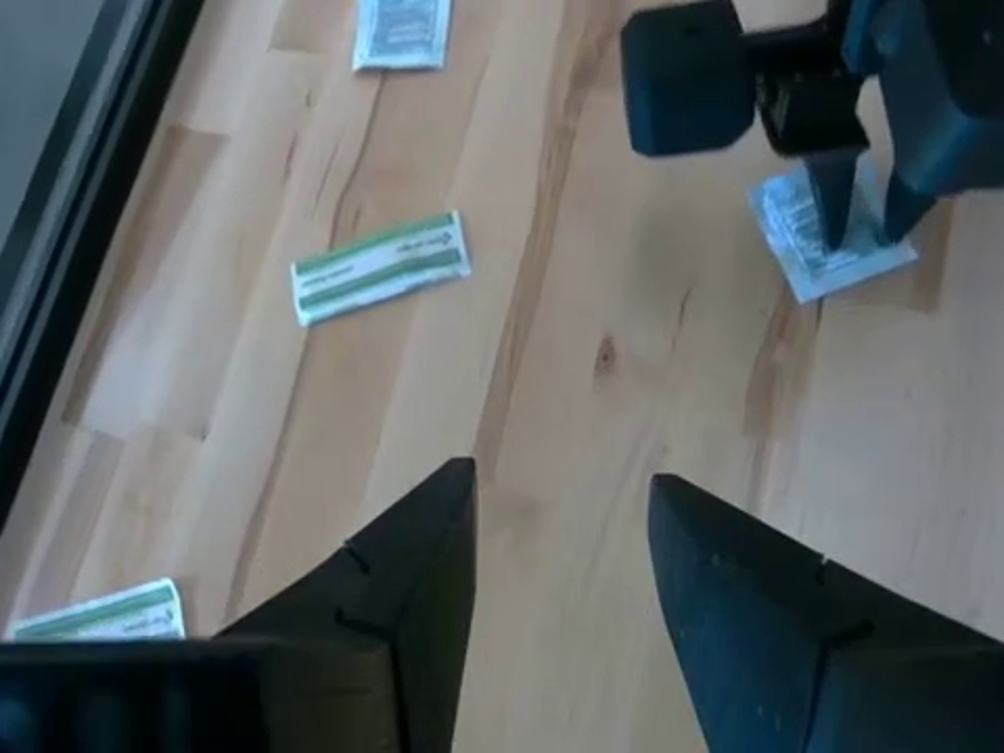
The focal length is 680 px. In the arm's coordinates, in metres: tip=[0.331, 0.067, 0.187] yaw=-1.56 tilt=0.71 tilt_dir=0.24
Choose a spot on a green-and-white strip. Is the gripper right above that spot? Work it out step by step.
Green-and-white strip: at (413, 258)
Where the gripper would land: (613, 572)
Error right in the picture ≈ -0.085 m
Error up in the picture ≈ 0.146 m
Picture right, in the arm's axes = (cos(yaw), sin(yaw)) = (cos(-1.56), sin(-1.56)) = (0.011, -1.000)
Picture up, in the arm's axes = (-sin(yaw), cos(yaw)) = (1.000, 0.011)
Move = error right × picture right + error up × picture up = -0.085 × (0.011, -1.000) + 0.146 × (1.000, 0.011) = (0.145, 0.087) m
Goal = tip + move = (0.331, 0.067) + (0.145, 0.087) = (0.476, 0.154) m
Length of the move = √(0.145² + 0.087²) = 0.169 m
Lined up (within 0.02 m)? 0.169 ≥ 0.02, so no
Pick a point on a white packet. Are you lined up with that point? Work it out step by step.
White packet: at (398, 32)
Where the gripper would land: (613, 572)
Error right in the picture ≈ -0.094 m
Error up in the picture ≈ 0.277 m
Picture right, in the arm's axes = (cos(yaw), sin(yaw)) = (cos(-1.56), sin(-1.56)) = (0.011, -1.000)
Picture up, in the arm's axes = (-sin(yaw), cos(yaw)) = (1.000, 0.011)
Move = error right × picture right + error up × picture up = -0.094 × (0.011, -1.000) + 0.277 × (1.000, 0.011) = (0.276, 0.097) m
Goal = tip + move = (0.331, 0.067) + (0.276, 0.097) = (0.607, 0.164) m
Length of the move = √(0.276² + 0.097²) = 0.293 m
Lined up (within 0.02 m)? 0.293 ≥ 0.02, so no
